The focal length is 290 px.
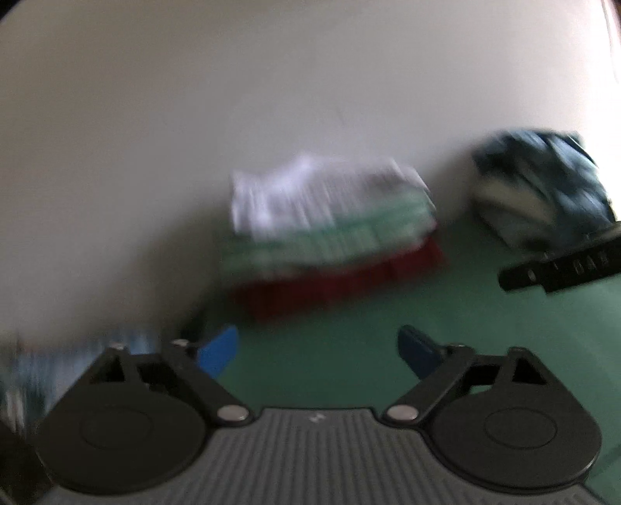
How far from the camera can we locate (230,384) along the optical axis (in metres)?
0.281

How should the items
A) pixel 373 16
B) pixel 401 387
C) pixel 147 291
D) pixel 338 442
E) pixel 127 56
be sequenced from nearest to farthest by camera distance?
1. pixel 338 442
2. pixel 401 387
3. pixel 127 56
4. pixel 373 16
5. pixel 147 291

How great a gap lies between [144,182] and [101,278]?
19.2cm

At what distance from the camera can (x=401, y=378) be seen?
9.79 inches

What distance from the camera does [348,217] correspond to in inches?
11.80

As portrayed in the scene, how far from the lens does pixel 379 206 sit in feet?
0.994

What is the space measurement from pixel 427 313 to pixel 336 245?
13.2 centimetres

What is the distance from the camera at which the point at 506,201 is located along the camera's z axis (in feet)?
1.320

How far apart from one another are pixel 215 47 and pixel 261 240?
288mm

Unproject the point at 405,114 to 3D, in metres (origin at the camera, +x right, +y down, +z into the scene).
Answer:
(0.134, -0.232, 0.408)

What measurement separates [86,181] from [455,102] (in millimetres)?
625

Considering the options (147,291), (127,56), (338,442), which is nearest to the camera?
(338,442)

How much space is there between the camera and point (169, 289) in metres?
0.439

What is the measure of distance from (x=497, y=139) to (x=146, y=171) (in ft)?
1.904

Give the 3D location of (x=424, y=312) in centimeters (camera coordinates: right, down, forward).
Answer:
(12.0, 6.0, 32.1)

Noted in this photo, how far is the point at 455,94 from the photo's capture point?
0.406 meters

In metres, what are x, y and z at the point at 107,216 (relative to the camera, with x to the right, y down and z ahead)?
(-0.336, -0.069, 0.366)

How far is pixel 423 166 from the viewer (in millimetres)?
452

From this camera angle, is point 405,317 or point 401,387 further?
point 405,317

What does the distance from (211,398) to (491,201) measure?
0.505m

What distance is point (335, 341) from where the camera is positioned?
0.312 metres

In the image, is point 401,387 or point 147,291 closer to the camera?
point 401,387

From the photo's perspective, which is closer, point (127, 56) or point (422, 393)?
point (422, 393)
